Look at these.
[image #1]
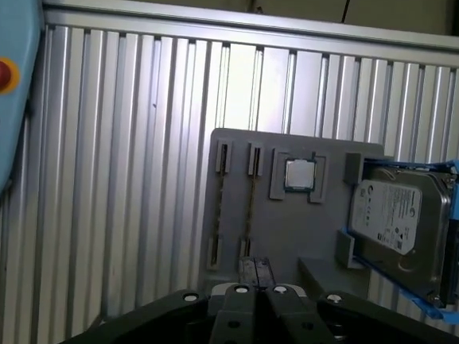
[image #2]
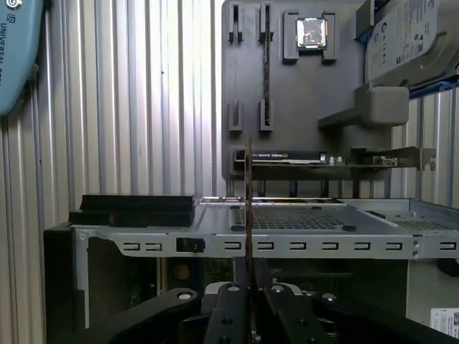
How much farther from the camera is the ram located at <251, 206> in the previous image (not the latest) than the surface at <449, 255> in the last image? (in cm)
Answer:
15.8 cm
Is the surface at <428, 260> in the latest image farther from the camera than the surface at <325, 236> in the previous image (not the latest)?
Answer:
no
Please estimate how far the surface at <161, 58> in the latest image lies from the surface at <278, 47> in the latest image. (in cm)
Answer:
roughly 14.1 cm
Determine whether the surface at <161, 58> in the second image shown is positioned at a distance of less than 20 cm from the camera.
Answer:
no
